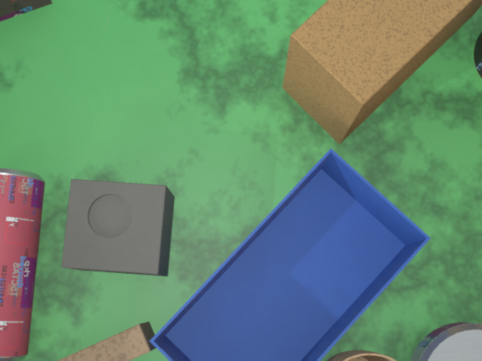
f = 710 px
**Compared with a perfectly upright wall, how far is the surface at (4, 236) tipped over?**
Roughly 66 deg

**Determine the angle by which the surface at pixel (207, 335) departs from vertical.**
Roughly 90 deg

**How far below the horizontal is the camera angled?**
Roughly 81 deg

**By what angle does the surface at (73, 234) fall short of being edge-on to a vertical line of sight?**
Roughly 90 deg

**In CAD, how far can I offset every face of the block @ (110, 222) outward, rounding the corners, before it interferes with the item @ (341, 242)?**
Roughly 1.1 inches

